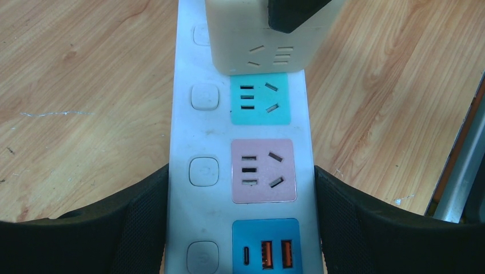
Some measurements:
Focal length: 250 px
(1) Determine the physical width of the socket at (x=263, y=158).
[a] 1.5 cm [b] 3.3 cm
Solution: b
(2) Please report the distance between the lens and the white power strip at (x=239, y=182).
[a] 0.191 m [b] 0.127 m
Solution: b
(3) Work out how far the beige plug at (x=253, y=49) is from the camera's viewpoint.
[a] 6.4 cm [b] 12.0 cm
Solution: b
